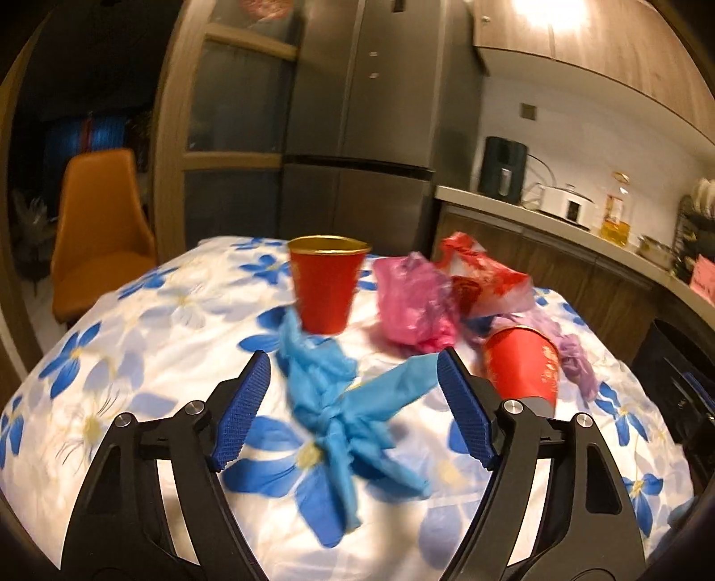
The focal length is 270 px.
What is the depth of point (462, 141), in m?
1.006
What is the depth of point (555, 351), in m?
0.190
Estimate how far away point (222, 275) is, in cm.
33.6
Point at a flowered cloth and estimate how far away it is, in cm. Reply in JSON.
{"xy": [157, 343], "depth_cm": 18.8}
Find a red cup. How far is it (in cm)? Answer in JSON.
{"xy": [326, 265], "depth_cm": 22.5}
